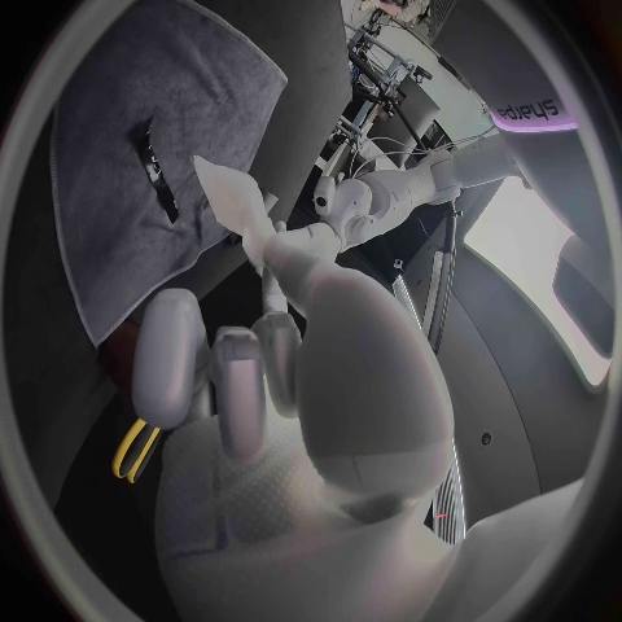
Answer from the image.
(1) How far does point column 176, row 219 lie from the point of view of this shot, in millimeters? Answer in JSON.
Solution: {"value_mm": 192}
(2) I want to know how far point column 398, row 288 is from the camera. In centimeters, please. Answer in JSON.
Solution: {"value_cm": 236.5}
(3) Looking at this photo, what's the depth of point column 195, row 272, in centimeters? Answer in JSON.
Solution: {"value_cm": 32.1}
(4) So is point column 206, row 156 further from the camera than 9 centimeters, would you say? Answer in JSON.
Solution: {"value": true}
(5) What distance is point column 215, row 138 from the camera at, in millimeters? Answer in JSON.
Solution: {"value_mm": 172}
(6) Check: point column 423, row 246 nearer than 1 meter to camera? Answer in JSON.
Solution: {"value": false}
